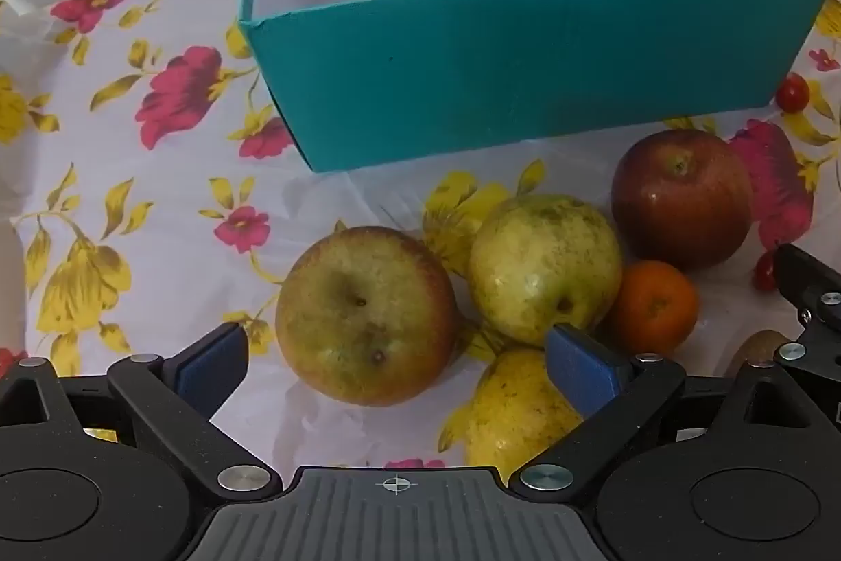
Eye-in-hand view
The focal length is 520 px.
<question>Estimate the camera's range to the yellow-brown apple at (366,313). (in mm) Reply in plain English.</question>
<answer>The depth of the yellow-brown apple at (366,313) is 176 millimeters.</answer>
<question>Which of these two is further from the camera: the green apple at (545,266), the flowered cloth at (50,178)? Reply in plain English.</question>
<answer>Of the pair the green apple at (545,266) and the flowered cloth at (50,178), the one farther out is the flowered cloth.</answer>
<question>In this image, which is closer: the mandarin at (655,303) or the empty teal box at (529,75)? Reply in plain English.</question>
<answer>Of the mandarin at (655,303) and the empty teal box at (529,75), nearest the camera position is the mandarin.</answer>
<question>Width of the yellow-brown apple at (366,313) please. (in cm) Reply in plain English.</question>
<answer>From the image, the width of the yellow-brown apple at (366,313) is estimated at 6.8 centimeters.</answer>
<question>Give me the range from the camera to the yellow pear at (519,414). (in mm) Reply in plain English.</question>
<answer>The distance between the lens and the yellow pear at (519,414) is 156 millimeters.</answer>
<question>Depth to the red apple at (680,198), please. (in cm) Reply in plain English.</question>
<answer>The red apple at (680,198) is at a depth of 18.7 centimeters.</answer>
